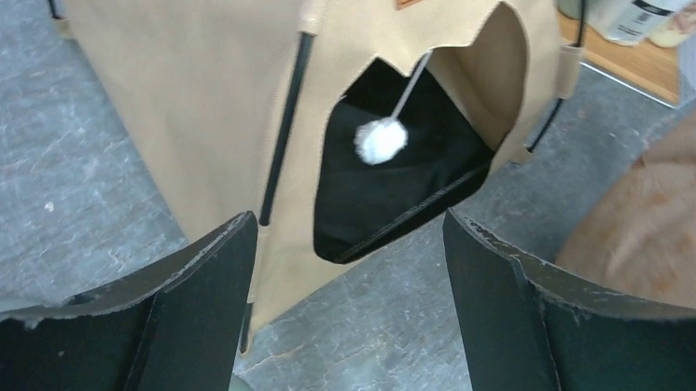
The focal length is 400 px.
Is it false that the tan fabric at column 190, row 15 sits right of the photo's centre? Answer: Yes
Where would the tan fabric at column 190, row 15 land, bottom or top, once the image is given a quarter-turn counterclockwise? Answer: Bottom
